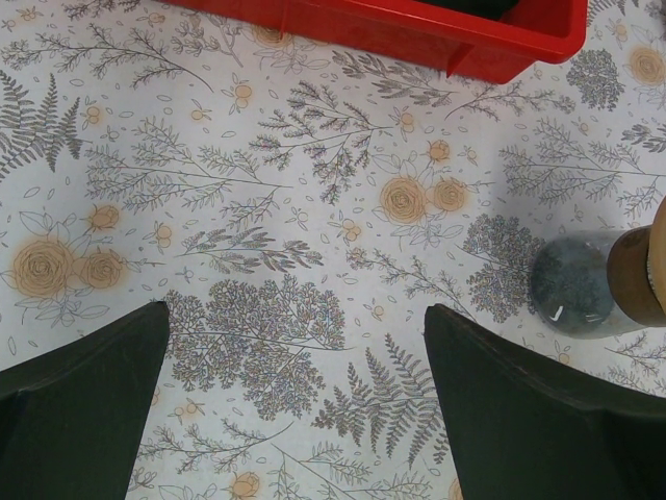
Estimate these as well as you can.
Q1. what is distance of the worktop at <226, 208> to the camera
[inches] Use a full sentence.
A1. In this image, the depth of the worktop at <226, 208> is roughly 13.5 inches.

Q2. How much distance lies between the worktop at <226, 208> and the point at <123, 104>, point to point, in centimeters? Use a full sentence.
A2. The actual distance between the worktop at <226, 208> and the point at <123, 104> is close to 11.5 centimeters.

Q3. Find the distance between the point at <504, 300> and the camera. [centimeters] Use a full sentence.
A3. The estimated depth of the point at <504, 300> from the camera is 37.7 centimeters.

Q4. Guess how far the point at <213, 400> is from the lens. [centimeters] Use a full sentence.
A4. The point at <213, 400> sits 31.8 centimeters from the camera.

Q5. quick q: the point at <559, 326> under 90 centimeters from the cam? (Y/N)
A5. Y.

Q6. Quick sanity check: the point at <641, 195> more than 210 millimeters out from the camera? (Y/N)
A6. Y.

